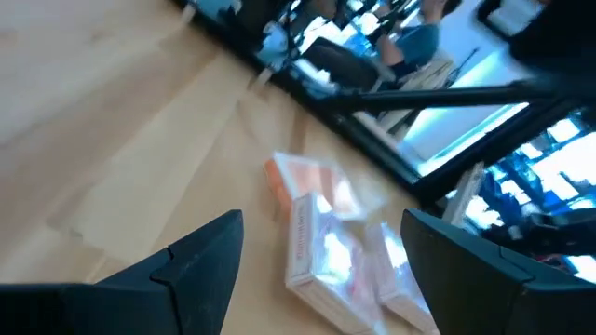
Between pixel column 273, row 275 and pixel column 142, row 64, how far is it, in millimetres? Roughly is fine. Looks like 193 mm.
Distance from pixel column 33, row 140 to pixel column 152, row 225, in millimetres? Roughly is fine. I get 70 mm.
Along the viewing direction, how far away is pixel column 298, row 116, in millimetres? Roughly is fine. Approximately 378 mm.
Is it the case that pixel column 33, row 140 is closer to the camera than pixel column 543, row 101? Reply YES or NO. YES
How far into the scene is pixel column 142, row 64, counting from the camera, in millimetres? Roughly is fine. Around 240 mm.
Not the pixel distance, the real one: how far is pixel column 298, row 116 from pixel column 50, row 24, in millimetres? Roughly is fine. 245 mm
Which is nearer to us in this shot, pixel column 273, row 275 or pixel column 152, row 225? Pixel column 152, row 225, it seems.
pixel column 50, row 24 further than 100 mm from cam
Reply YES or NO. YES
